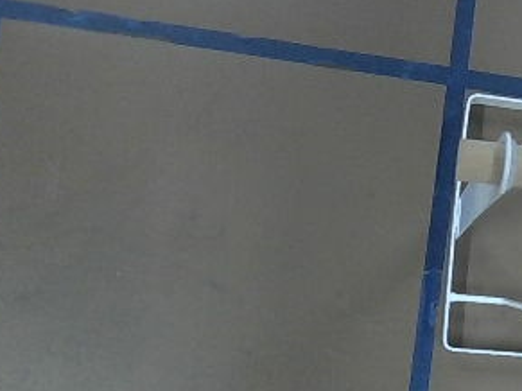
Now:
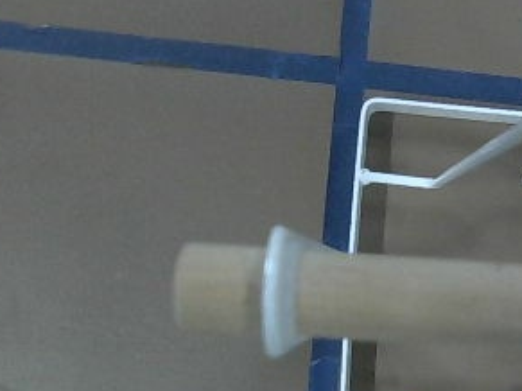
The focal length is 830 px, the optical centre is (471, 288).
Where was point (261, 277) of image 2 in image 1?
[501, 154]
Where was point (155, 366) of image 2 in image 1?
[318, 271]
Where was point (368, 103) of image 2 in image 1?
[471, 97]
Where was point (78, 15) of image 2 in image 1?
[273, 30]
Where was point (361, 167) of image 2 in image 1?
[463, 140]
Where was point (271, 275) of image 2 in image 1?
[508, 152]
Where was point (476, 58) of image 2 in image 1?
out of view
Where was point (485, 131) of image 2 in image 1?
out of view
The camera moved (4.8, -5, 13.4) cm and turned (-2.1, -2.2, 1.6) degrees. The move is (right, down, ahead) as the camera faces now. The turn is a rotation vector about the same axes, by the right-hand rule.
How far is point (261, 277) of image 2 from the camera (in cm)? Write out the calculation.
Match in image 1: (501, 154)
Lens distortion: small
With the camera's turn undone = (501, 154) rotated by (2.1, 2.2, -1.6) degrees = (529, 121)
Parallax in x = 529 − 261 = 268 px
Pixels from centre = 529 − 471 = 58 px
Depth = (focal length × move right − pixels from centre × move ahead) ÷ parallax = (830 × 4.8 − 58 × 13.4) ÷ 268 = (3984 − 777.2) ÷ 268 = 3206.8 ÷ 268 = 12.0 cm
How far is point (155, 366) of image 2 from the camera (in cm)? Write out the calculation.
Match in image 1: (318, 271)
Lens distortion: small
With the camera's turn undone = (318, 271) rotated by (2.1, 2.2, -1.6) degrees = (350, 245)
Parallax in x = 350 − 155 = 195 px
Pixels from centre = 350 − 471 = -121 px
Depth = (focal length × move right − pixels from centre × move ahead) ÷ parallax = (830 × 4.8 − (-121) × 13.4) ÷ 195 = (3984 − (-1621.4)) ÷ 195 = 5605.4 ÷ 195 = 28.7 cm
